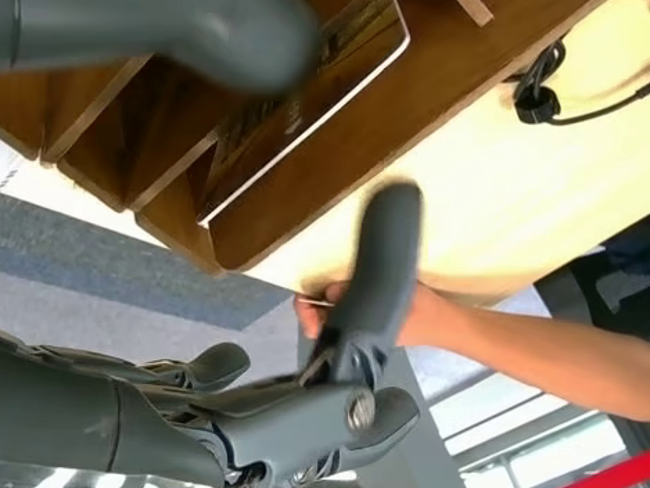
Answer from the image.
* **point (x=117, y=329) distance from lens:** 184 cm
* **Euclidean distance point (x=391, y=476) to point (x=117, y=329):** 107 cm
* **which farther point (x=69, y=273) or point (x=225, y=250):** point (x=69, y=273)
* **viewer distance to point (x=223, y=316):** 191 cm
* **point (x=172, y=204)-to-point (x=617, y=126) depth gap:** 23 cm
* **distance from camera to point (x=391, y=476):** 112 cm
